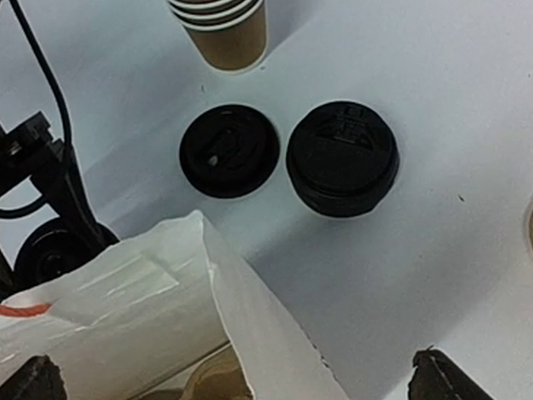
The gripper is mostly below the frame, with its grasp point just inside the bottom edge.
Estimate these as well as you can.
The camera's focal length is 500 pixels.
range to the black lid at (342, 159) from gripper tips: 30 cm
